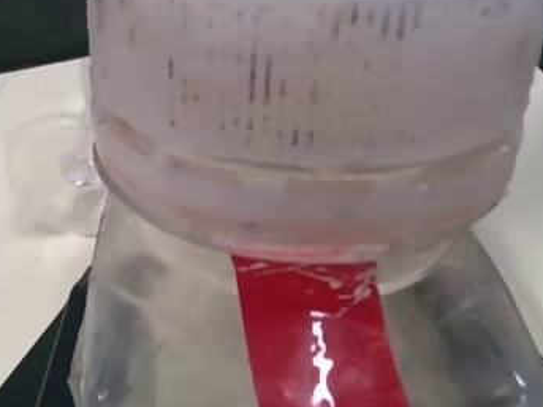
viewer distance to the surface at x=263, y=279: 6 centimeters.
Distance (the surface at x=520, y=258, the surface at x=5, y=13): 30 centimeters.
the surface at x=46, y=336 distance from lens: 7 centimeters.
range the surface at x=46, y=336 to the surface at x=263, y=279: 3 centimeters.
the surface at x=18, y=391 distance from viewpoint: 6 centimeters.
